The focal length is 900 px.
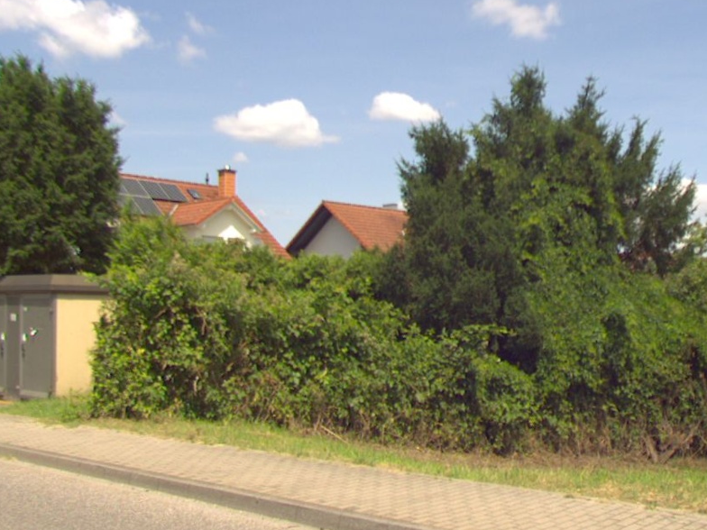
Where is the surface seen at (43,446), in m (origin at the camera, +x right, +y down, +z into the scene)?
(-3.61, 2.09, 11.01)

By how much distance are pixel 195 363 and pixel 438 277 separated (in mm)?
6265

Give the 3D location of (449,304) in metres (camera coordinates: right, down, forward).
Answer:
(1.94, 0.77, 17.89)

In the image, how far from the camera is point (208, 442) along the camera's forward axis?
10570 mm

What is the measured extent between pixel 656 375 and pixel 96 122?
40.2 feet

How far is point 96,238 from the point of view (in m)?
18.5

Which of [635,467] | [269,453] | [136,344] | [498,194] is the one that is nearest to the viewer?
[269,453]

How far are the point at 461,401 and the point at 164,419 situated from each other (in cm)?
543

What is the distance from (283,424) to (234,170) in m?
31.3

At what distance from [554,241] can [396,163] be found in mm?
5117

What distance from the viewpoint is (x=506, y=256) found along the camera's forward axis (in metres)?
17.0

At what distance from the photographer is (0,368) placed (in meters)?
17.3

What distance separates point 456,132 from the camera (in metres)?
19.3

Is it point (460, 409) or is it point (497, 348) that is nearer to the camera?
point (460, 409)

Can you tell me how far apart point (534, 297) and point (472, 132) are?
13.4 ft

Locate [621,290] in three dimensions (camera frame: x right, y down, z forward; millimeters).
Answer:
(5589, 510, 18244)

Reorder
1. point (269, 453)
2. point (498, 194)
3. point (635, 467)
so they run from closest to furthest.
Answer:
point (269, 453) < point (635, 467) < point (498, 194)

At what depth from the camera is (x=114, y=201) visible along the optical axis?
18.6 metres

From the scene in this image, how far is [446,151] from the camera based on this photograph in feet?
64.6

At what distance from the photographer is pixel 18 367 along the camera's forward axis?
54.8 ft

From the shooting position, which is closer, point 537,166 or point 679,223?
point 537,166

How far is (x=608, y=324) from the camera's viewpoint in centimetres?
1743

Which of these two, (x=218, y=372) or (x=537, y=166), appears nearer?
(x=218, y=372)
